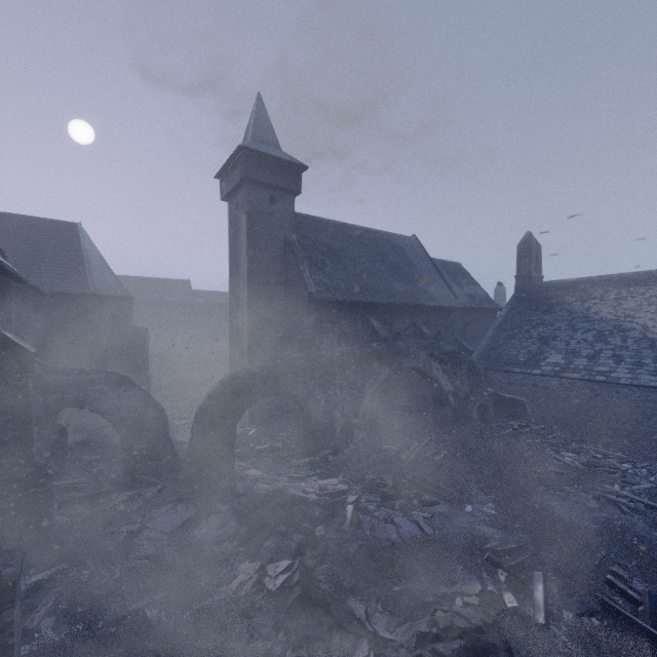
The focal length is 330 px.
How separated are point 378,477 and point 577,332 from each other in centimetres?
1700

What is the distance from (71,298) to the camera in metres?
18.7

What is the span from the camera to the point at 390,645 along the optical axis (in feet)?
17.3

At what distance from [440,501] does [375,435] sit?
5.68m

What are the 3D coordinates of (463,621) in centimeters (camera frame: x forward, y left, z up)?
(539, -221, -481)

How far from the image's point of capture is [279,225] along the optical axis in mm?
19453

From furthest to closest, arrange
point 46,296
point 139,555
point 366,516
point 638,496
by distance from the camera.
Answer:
point 46,296 > point 638,496 > point 366,516 > point 139,555

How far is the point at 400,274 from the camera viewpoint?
23.5 meters

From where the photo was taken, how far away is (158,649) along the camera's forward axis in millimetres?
5398

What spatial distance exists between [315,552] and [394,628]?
6.85 feet

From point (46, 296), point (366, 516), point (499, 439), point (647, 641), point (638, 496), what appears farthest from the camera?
point (46, 296)

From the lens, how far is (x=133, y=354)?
21500 millimetres

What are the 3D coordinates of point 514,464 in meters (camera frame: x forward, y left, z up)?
(12.50, -7.09, -5.18)

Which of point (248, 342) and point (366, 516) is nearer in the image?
point (366, 516)

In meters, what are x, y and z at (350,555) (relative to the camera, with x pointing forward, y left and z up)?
(7.27, -0.49, -5.03)

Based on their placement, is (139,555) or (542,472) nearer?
(139,555)

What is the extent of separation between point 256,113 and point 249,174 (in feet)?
16.3

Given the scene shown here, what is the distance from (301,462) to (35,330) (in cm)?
1569

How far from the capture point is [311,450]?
519 inches

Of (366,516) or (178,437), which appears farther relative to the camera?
(178,437)

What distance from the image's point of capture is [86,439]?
14359mm

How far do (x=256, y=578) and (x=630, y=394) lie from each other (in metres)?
19.1

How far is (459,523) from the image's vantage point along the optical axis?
926 centimetres
